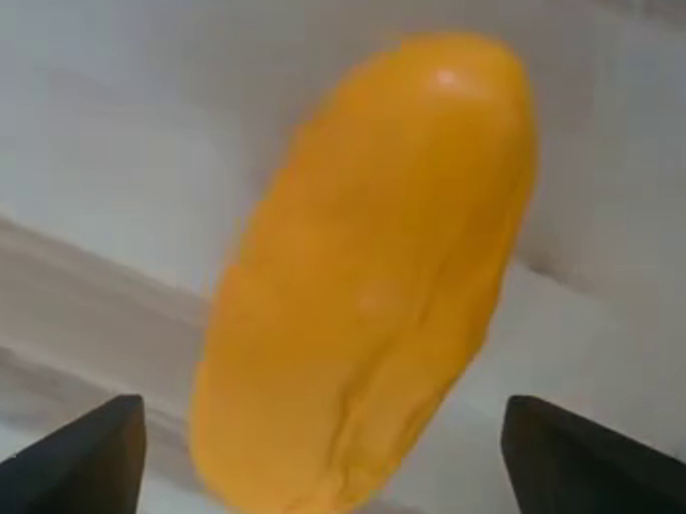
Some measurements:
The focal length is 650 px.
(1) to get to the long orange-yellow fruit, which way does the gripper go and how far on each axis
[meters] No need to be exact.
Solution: Right 0.00 meters, then up 0.02 meters, then forward 0.00 meters
